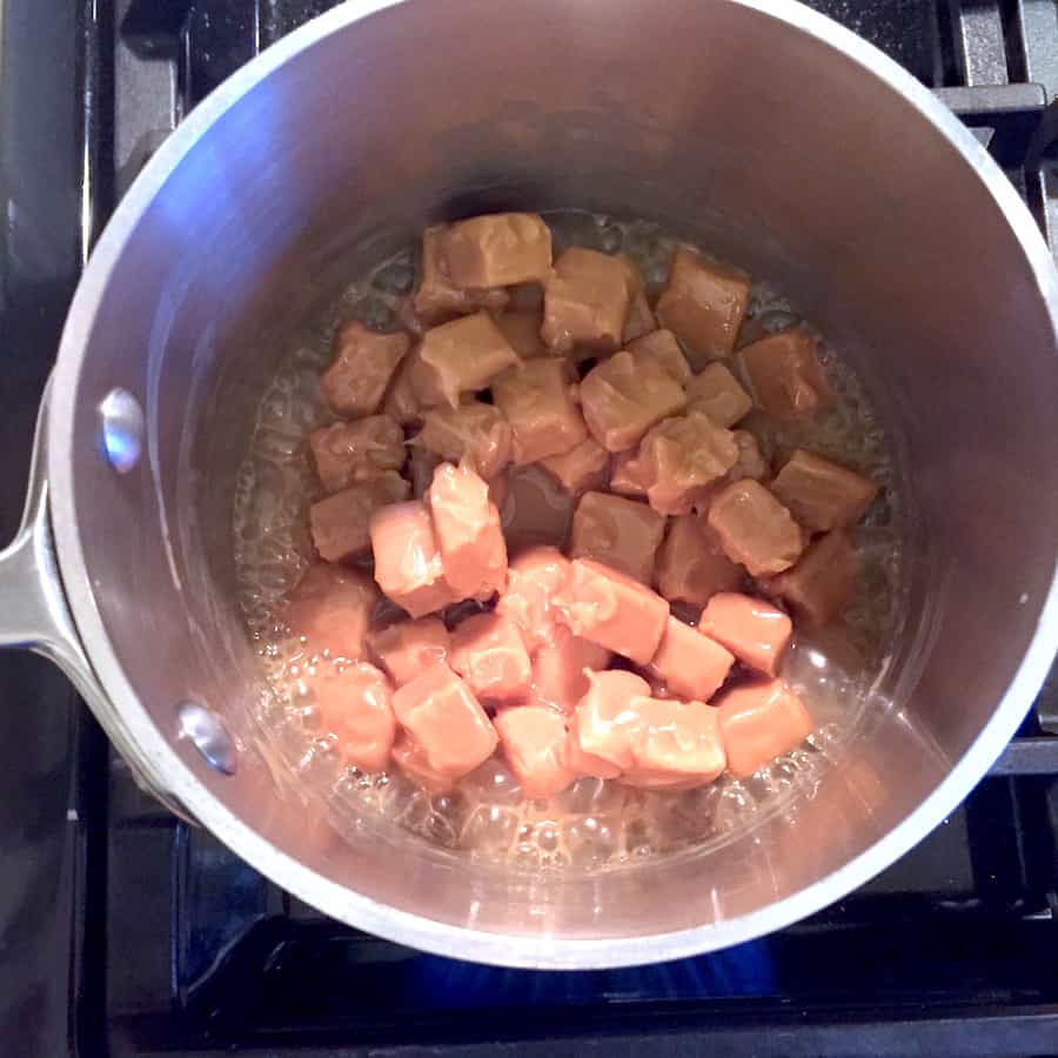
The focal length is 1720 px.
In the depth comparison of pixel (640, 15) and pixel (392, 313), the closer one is pixel (640, 15).
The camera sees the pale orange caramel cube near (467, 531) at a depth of thirty centimetres.
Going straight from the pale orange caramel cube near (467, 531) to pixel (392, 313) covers six centimetres.
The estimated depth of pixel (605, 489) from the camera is thirty-three centimetres.
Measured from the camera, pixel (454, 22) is twenty-seven centimetres away.
